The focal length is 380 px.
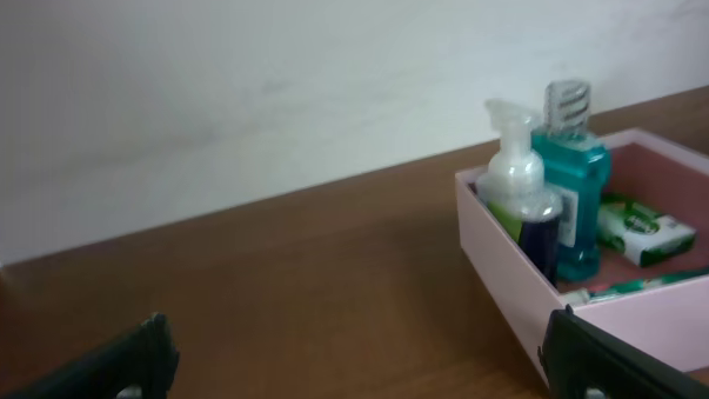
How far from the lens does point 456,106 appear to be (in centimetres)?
61.0

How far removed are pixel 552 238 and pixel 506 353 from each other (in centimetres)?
9.9

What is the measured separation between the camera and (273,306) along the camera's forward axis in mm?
411

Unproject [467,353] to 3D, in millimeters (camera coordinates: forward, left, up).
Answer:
(309, -92, -126)

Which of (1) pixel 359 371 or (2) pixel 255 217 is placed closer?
(1) pixel 359 371

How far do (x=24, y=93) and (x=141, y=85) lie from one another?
158mm

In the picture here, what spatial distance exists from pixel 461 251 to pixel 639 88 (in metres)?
0.491

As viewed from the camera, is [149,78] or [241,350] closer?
[241,350]

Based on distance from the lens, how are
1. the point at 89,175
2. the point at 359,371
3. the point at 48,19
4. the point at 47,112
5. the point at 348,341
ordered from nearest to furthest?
the point at 359,371 → the point at 348,341 → the point at 48,19 → the point at 47,112 → the point at 89,175

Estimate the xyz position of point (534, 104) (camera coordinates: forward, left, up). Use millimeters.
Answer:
(624, -299, 158)

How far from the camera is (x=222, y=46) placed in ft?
1.754

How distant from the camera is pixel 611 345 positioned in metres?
0.072

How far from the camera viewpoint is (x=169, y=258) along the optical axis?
545 millimetres

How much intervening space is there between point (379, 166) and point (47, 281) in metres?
0.528

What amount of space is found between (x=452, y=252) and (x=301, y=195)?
0.287 metres

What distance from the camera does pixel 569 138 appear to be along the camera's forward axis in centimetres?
29.5

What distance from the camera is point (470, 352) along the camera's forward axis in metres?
0.310

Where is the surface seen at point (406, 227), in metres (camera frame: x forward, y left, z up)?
(0.482, -0.066, -0.036)

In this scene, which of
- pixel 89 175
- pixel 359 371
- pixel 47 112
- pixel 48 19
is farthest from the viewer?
pixel 89 175

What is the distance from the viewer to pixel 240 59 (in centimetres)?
54.4

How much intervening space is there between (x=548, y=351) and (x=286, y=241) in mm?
444

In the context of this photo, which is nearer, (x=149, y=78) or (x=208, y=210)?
(x=149, y=78)

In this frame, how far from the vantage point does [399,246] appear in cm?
45.2
